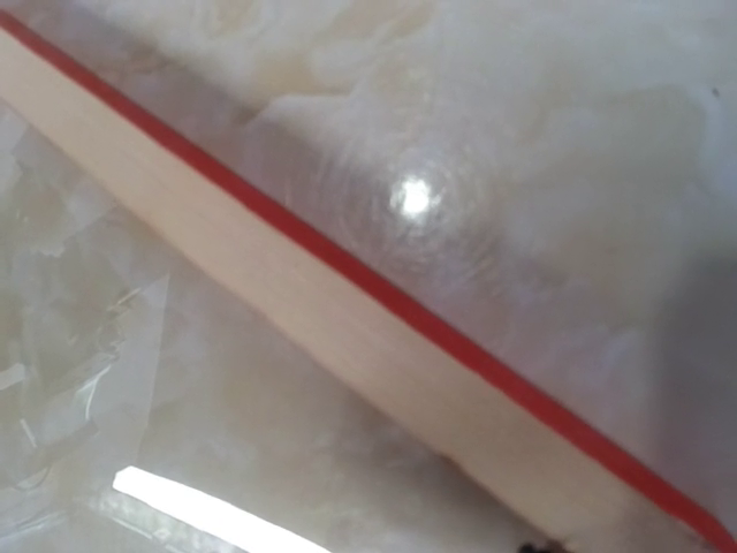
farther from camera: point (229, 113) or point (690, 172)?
point (229, 113)
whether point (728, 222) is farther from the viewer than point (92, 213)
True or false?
false
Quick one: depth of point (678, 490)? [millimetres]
98 millimetres
